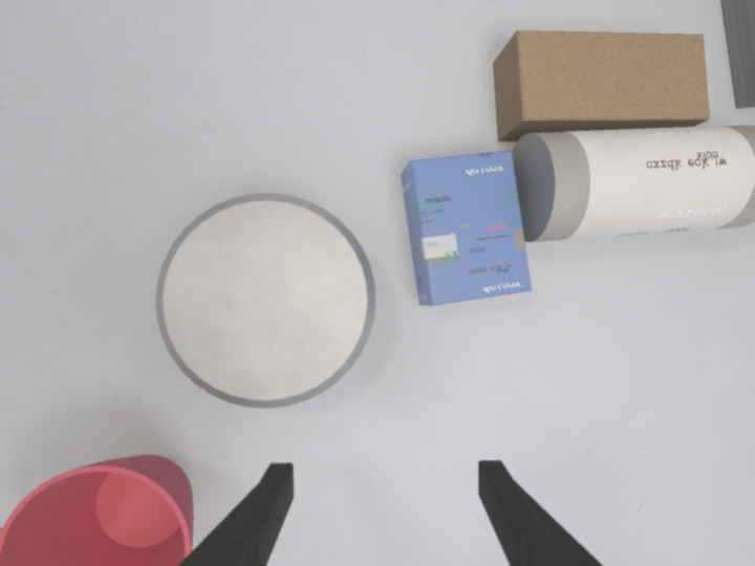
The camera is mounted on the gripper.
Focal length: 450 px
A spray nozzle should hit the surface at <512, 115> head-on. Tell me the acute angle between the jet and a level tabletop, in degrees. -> about 0 deg
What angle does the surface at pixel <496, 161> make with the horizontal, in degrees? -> about 0 deg
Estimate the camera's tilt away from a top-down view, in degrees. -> about 8 deg
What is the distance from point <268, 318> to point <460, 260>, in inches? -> about 3 inches
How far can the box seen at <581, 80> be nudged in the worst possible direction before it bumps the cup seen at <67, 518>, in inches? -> about 8 inches
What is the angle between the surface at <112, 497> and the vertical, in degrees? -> about 90 deg
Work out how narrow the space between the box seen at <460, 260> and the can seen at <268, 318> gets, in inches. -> about 1 inch
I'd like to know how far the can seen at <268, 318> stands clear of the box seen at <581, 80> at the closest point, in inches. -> about 4 inches
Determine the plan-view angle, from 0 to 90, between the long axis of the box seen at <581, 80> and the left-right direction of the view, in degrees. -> about 3 deg
